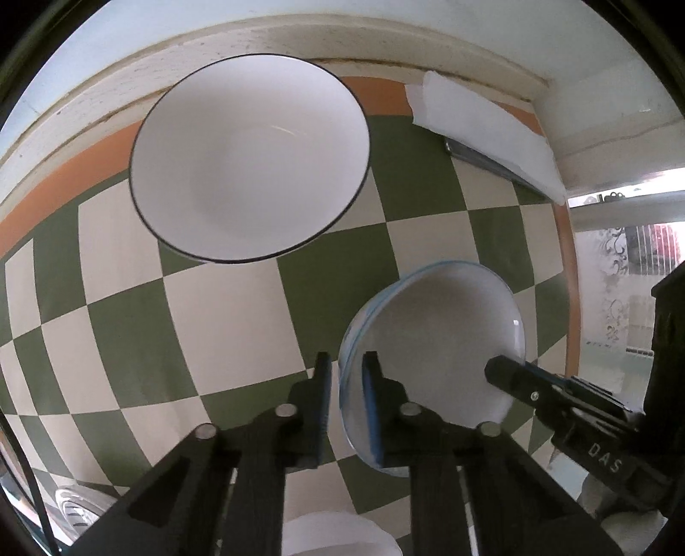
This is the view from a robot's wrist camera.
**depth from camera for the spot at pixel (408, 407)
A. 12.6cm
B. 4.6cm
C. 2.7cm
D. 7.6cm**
D.

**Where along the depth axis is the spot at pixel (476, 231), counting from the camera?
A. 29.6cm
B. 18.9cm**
B.

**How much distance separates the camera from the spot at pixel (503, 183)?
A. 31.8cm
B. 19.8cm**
B.

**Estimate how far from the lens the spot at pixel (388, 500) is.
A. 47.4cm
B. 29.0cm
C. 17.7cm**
C.

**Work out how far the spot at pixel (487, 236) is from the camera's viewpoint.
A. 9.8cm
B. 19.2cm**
B.

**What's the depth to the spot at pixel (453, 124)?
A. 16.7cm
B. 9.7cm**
A.

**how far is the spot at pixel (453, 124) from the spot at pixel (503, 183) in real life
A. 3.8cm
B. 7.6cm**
B.

